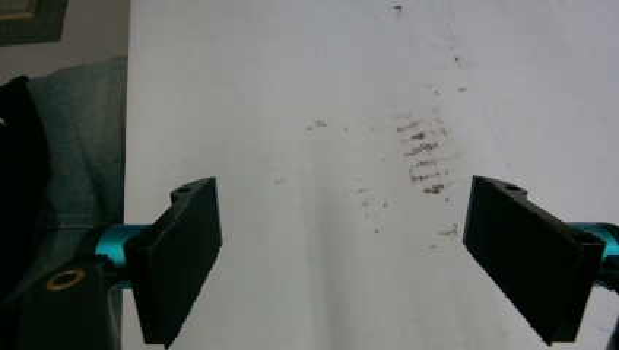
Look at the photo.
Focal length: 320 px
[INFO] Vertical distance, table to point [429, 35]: 0.00 metres
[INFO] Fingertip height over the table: 0.13 metres
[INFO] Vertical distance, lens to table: 0.24 metres
